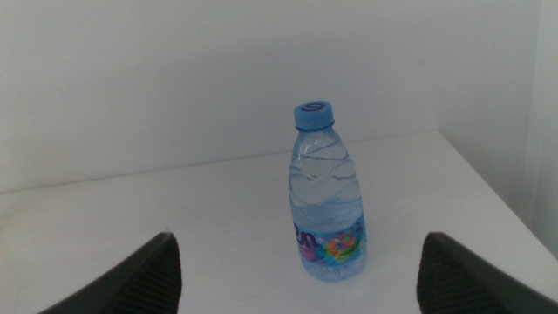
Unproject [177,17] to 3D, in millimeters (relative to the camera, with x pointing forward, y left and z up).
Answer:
(573, 147, 201)

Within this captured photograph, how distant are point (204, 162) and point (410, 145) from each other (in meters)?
0.339

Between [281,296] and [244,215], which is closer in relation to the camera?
[281,296]

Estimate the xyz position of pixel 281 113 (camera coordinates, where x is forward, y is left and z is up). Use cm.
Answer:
(63.8, -0.3, 6.9)

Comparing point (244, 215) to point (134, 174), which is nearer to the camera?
point (244, 215)

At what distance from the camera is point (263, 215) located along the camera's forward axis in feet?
1.619

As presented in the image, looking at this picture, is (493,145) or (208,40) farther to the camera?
(493,145)

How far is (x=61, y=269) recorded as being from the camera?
0.455 metres

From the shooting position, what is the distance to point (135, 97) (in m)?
0.631

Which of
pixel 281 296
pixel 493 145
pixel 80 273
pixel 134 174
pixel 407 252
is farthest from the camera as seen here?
pixel 134 174

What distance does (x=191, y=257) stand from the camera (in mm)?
439

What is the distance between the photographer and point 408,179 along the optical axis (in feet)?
1.689

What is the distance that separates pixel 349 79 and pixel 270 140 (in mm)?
161

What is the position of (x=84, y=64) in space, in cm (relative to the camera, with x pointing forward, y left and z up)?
(61.0, 30.0, 14.2)

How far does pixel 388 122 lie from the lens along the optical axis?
64.0 cm

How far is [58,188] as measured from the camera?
0.685 m

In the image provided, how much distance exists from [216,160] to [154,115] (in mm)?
124

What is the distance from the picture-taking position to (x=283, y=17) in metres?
0.569

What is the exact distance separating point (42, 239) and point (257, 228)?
0.295 m

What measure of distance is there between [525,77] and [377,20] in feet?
0.796

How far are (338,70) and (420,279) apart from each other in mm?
516

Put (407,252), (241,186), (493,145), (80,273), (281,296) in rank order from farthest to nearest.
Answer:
1. (493,145)
2. (241,186)
3. (80,273)
4. (407,252)
5. (281,296)

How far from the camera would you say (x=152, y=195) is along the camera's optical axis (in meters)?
0.596
